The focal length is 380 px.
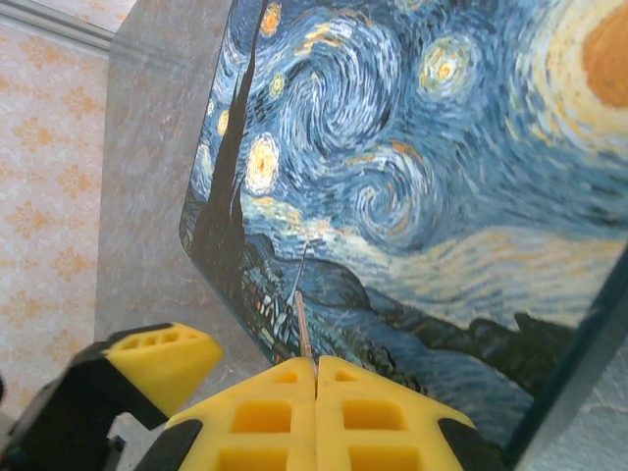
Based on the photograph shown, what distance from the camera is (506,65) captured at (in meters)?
0.078

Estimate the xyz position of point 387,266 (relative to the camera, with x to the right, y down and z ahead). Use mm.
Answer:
(18, 9, 98)

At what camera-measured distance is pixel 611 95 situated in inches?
2.54

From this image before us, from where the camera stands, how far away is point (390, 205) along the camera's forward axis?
98 mm

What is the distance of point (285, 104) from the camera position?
13.5 cm

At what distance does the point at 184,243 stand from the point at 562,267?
166 mm

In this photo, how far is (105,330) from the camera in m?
0.572

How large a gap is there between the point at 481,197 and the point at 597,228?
0.84 inches

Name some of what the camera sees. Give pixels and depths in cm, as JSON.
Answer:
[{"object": "thin metal key", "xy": [301, 319], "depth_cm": 12.2}]

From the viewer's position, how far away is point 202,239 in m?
0.177

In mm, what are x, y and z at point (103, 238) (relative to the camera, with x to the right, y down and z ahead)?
(-343, 11, 609)

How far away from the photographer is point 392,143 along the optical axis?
98mm

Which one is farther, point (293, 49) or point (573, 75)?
point (293, 49)

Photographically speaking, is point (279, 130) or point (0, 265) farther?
point (0, 265)

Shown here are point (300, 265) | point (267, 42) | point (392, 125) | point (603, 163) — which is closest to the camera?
point (603, 163)

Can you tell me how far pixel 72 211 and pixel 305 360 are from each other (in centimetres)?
70.9

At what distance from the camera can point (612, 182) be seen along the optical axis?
64 millimetres

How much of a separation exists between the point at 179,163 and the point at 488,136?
36.7cm
